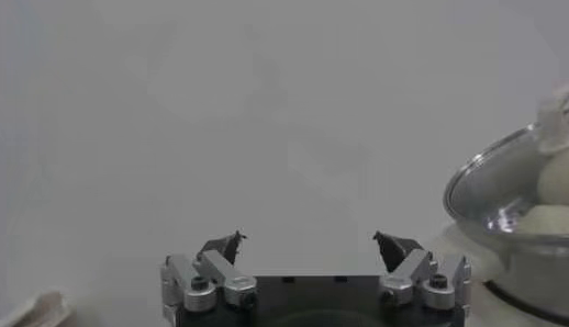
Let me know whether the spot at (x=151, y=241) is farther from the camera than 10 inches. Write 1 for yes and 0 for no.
1
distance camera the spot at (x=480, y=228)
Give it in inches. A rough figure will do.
11 inches or so.
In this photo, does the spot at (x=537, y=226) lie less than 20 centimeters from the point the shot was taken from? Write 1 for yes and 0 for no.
0
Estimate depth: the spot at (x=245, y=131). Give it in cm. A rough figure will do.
It's 61 centimeters away.
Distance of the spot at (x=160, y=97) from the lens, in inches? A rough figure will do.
Somewhere near 24 inches.
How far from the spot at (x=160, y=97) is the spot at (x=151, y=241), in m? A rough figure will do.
Estimated: 0.25 meters.
